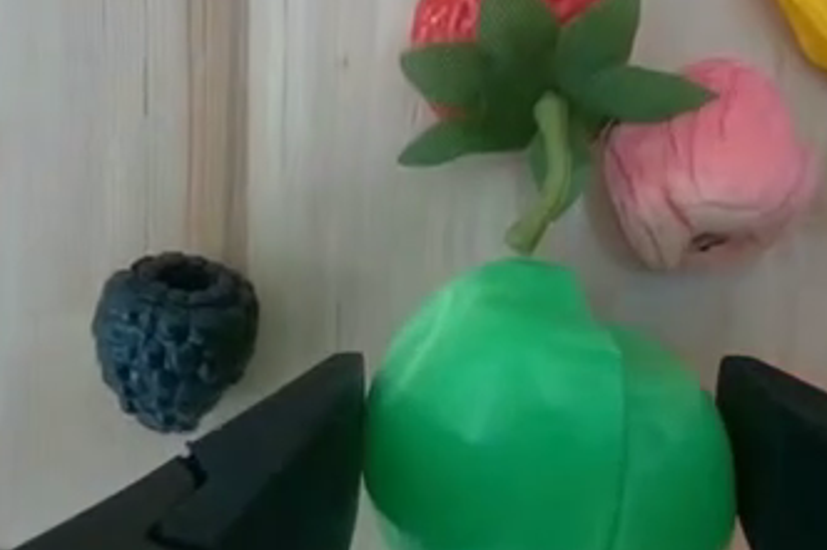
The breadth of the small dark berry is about 0.022 meters.
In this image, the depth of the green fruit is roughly 0.083 meters.
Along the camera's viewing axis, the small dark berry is 0.110 meters out.
